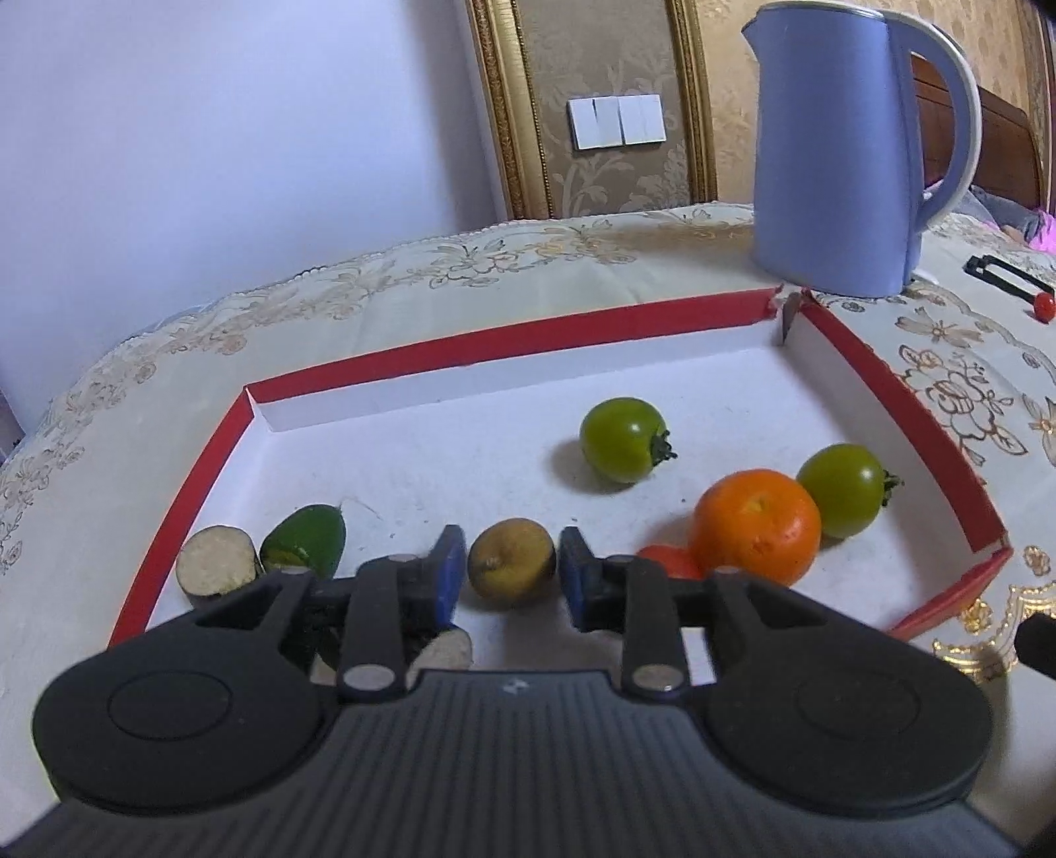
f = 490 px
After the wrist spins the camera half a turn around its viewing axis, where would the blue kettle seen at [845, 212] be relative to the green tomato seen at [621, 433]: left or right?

left

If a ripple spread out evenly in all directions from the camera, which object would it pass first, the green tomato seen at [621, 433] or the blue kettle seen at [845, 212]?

the green tomato

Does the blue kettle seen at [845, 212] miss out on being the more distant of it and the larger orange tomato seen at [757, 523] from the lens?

no

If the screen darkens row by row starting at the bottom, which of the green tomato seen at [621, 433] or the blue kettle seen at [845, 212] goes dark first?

the green tomato

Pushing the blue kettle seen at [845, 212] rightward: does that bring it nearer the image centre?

no

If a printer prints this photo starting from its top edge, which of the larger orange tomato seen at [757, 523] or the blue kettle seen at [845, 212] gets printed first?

the blue kettle

